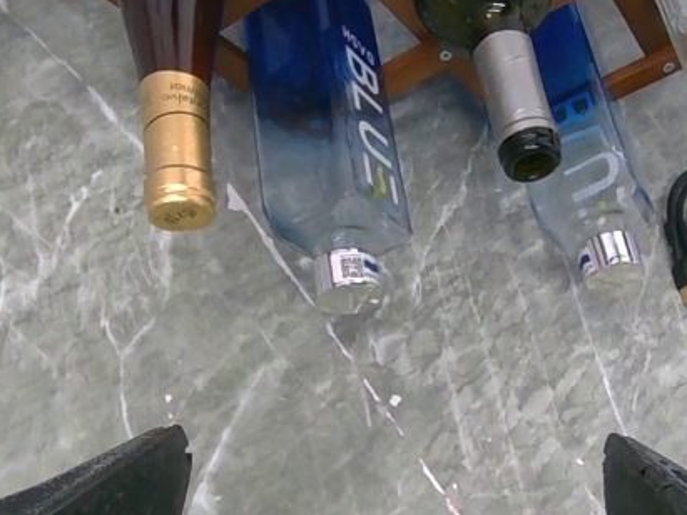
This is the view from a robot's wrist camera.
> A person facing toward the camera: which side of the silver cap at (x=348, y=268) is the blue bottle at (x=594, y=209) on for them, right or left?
left
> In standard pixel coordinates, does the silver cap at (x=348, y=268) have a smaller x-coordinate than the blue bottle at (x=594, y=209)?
yes
